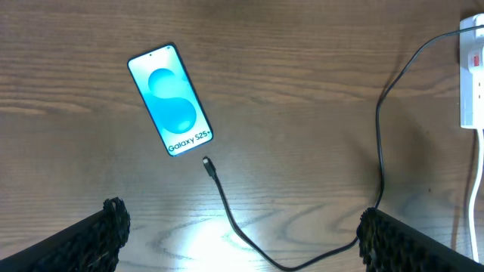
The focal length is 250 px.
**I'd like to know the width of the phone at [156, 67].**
75 millimeters

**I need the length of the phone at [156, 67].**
That's around 154 millimeters.

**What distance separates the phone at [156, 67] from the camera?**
The depth is 360 millimeters.

